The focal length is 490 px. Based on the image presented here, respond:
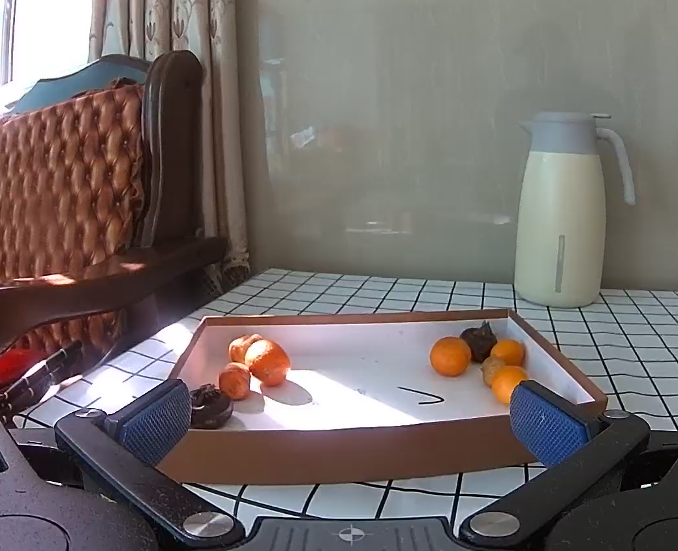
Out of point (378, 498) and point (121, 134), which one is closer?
point (378, 498)

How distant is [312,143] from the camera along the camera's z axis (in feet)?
2.729

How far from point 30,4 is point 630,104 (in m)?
1.605

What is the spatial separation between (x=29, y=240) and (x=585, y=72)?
102.5 cm

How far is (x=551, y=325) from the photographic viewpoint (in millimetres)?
578

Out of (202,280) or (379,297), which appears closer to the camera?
(379,297)

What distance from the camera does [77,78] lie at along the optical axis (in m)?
0.823

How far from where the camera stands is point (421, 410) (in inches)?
15.71

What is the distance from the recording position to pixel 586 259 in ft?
1.989

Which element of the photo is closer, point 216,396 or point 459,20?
point 216,396

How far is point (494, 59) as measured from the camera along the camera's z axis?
0.701m

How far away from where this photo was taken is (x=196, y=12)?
767 mm

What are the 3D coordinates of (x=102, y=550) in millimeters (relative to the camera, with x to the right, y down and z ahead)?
(-31, 36, 52)

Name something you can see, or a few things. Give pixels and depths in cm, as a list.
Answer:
- dark fruit (211, 405): 37.0 cm
- brown tray (340, 452): 30.4 cm

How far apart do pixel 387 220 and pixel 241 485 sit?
0.584m

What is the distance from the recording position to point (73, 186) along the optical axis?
0.763 m

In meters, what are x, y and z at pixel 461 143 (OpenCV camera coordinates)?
(0.197, -0.213, 0.752)

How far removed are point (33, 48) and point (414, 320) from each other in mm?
1397
